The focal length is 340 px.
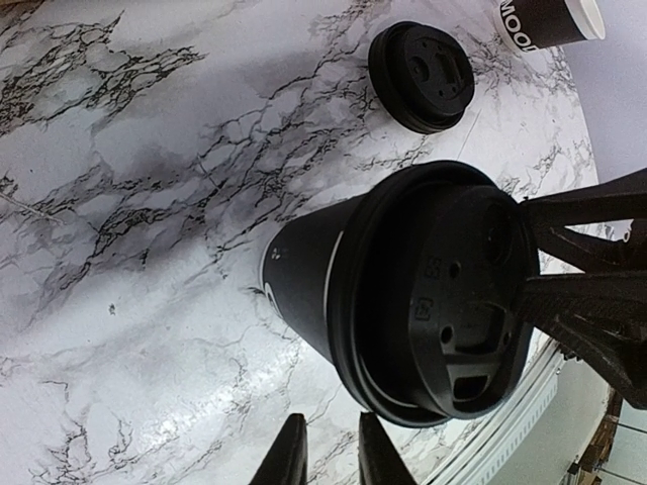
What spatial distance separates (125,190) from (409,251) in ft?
0.462

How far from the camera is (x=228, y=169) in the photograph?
17.4 cm

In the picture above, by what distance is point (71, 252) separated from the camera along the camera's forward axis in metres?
0.135

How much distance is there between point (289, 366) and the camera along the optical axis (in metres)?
0.196

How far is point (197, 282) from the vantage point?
168 mm

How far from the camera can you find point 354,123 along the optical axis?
0.690 feet

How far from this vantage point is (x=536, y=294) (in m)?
0.086

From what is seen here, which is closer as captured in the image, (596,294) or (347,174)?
(596,294)

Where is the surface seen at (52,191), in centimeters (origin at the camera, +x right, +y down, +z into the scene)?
(-13.7, -2.8, 12.8)

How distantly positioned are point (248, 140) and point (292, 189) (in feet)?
0.123

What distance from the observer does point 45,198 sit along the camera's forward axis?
0.127 meters

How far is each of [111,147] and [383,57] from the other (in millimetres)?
176

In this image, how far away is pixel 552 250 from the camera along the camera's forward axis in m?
0.114

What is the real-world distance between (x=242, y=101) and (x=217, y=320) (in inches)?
4.78

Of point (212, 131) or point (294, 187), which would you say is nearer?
point (212, 131)

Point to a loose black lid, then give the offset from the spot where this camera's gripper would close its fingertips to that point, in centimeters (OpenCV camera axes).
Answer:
(421, 63), offset (6.3, -18.3, 11.6)

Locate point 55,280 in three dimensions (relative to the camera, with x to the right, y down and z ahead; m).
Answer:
(-0.136, 0.015, 0.131)

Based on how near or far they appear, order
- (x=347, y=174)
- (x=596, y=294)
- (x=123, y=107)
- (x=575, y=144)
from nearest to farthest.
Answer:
(x=596, y=294), (x=123, y=107), (x=347, y=174), (x=575, y=144)
